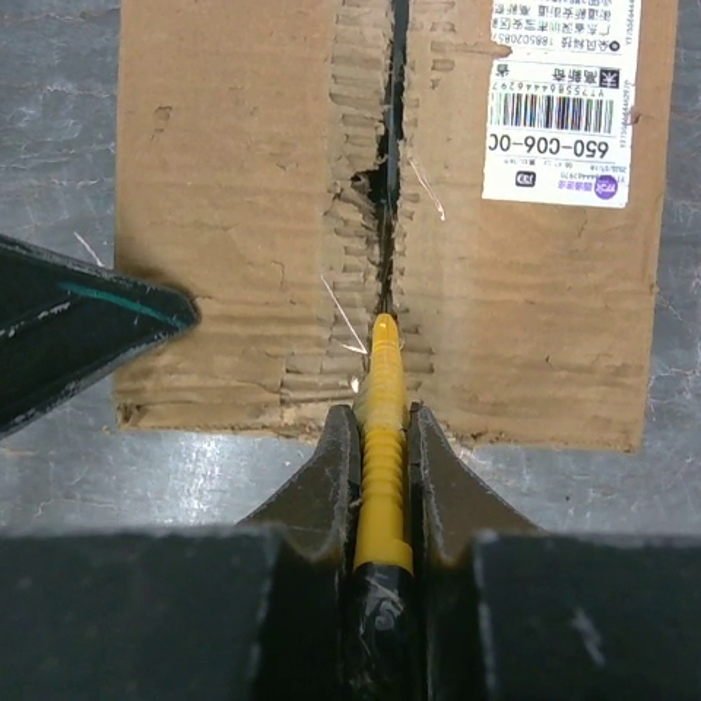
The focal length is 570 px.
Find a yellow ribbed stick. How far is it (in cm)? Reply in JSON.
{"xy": [383, 415], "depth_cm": 12.7}
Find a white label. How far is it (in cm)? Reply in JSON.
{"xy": [561, 98], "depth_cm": 19.1}
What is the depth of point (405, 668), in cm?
7.6
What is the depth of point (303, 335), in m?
0.196
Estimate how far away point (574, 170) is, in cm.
19.2
